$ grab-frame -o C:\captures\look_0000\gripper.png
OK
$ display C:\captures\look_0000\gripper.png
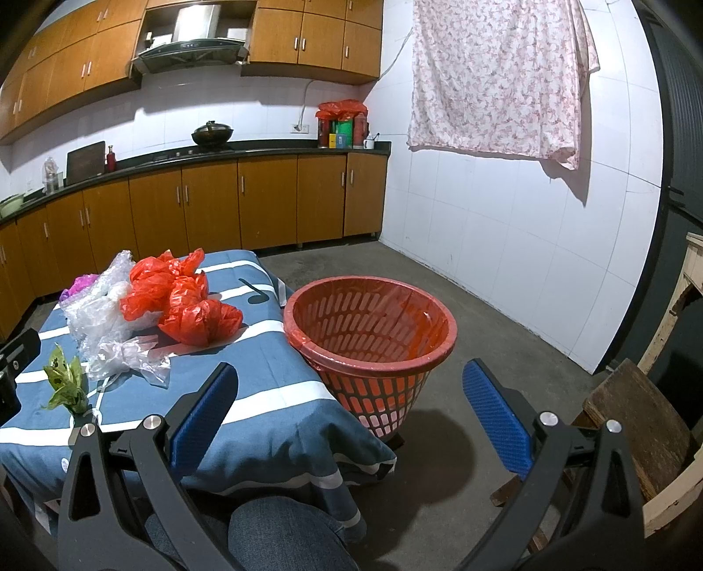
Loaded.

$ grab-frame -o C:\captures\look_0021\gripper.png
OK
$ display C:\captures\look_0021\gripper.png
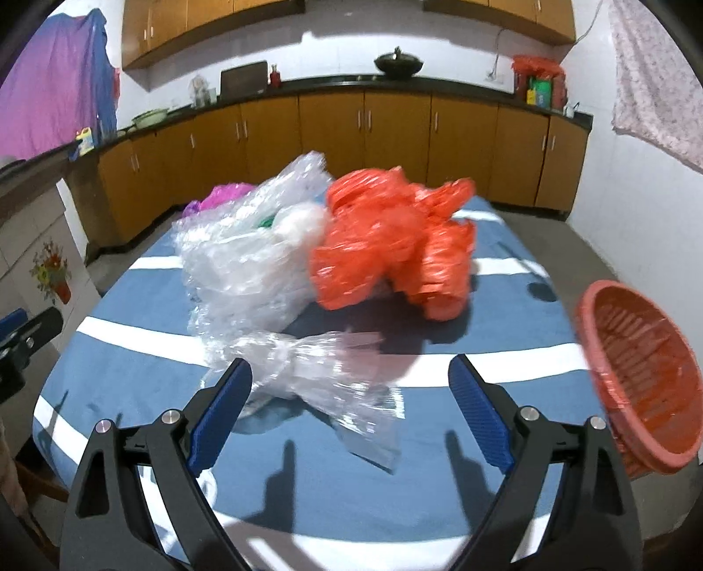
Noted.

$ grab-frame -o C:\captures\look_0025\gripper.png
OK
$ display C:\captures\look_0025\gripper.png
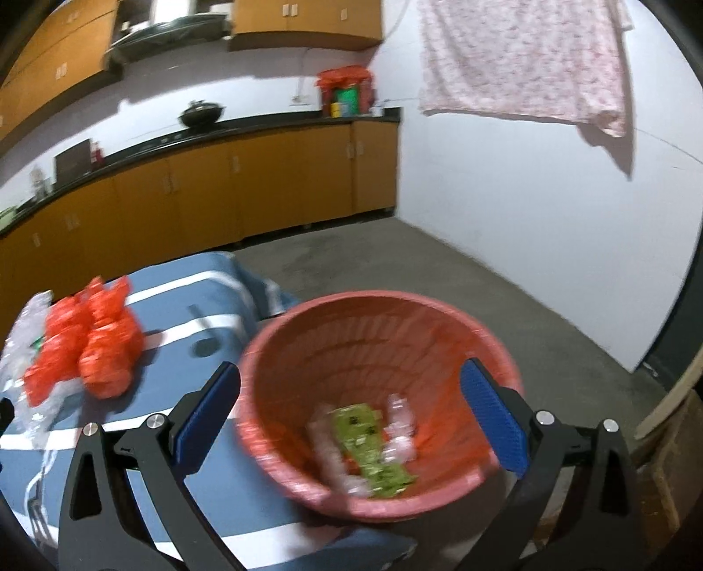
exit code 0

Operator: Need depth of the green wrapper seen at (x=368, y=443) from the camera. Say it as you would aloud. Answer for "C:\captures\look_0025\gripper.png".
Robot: Three hundred fifty-four millimetres.
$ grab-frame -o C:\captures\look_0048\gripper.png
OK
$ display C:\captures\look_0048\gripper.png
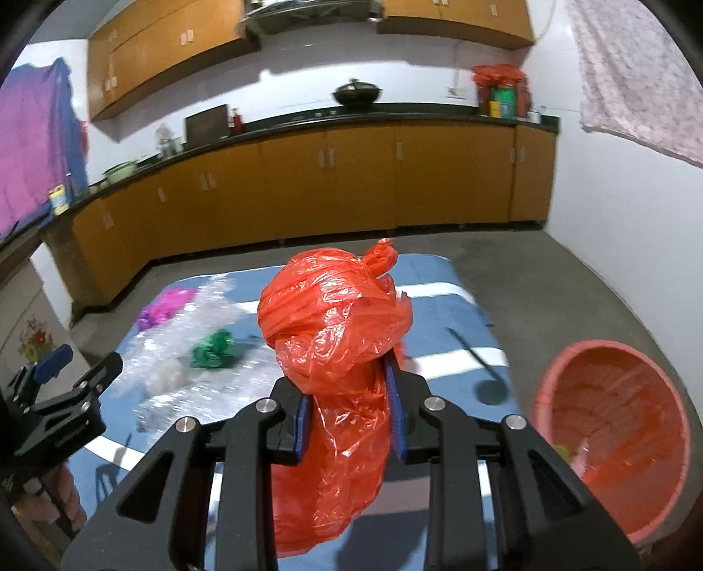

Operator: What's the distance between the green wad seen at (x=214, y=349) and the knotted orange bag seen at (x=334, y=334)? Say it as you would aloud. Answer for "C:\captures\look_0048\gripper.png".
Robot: Two hundred thirty-seven millimetres.
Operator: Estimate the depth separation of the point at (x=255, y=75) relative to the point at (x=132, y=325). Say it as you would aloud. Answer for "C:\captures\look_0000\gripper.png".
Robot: One thousand three hundred seven millimetres.
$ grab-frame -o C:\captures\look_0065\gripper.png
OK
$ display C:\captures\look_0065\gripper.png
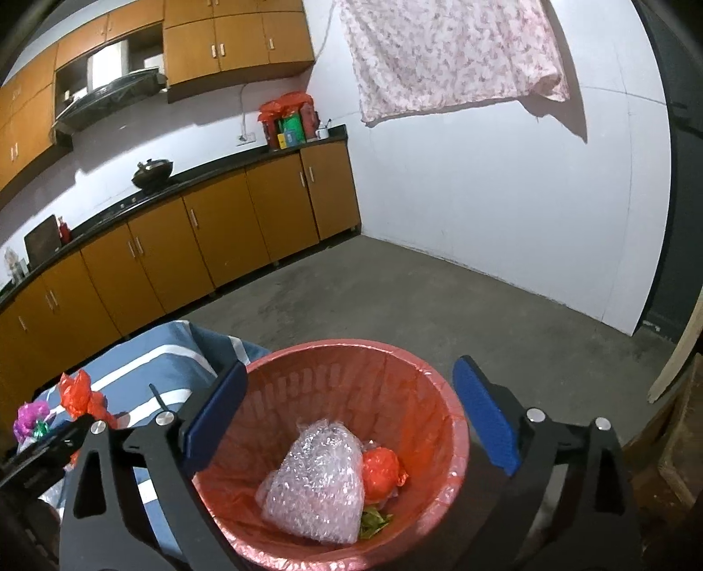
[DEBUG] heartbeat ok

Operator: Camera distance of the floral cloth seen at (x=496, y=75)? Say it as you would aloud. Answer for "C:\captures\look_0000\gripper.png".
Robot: Nine hundred fifty-eight millimetres.
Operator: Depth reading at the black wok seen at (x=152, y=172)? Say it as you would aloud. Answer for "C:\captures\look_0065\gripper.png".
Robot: One thousand two hundred five millimetres.
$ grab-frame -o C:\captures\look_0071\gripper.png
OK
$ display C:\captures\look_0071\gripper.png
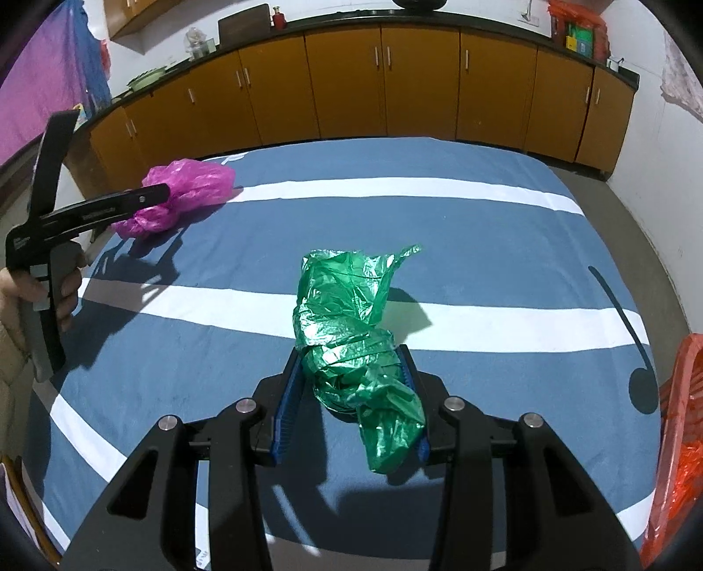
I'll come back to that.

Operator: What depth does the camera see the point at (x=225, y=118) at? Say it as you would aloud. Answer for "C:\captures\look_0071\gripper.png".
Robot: One thousand two hundred seventy-one millimetres.
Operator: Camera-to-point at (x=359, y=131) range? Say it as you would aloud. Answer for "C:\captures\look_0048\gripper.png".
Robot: One thousand three hundred two millimetres.
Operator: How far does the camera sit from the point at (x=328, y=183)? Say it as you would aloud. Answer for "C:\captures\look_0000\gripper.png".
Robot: One thousand eight hundred sixty millimetres.
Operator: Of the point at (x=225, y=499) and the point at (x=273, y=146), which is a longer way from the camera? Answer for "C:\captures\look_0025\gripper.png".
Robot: The point at (x=273, y=146).
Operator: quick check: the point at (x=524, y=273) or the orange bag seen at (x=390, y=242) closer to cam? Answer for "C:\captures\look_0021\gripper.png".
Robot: The orange bag seen at (x=390, y=242).
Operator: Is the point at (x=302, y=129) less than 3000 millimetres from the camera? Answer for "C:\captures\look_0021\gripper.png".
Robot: Yes.
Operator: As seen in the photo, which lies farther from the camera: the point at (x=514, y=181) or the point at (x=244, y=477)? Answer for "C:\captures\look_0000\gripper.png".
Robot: The point at (x=514, y=181).
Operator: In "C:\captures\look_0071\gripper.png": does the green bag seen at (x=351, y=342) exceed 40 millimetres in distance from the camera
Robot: Yes.
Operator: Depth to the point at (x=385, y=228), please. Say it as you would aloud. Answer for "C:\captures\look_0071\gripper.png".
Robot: One hundred eighty-eight millimetres.
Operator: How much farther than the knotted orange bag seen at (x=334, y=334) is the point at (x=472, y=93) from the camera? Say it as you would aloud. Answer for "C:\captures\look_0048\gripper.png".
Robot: One thousand four hundred thirty-seven millimetres.
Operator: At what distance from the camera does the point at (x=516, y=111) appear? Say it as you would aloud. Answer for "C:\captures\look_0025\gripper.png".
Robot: Eight hundred sixty-nine millimetres.
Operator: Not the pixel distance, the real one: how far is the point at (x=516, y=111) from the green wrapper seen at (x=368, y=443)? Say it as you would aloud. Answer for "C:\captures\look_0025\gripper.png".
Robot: One thousand three hundred sixty-seven millimetres.
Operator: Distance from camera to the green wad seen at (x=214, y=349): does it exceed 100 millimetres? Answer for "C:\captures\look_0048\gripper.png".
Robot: Yes.
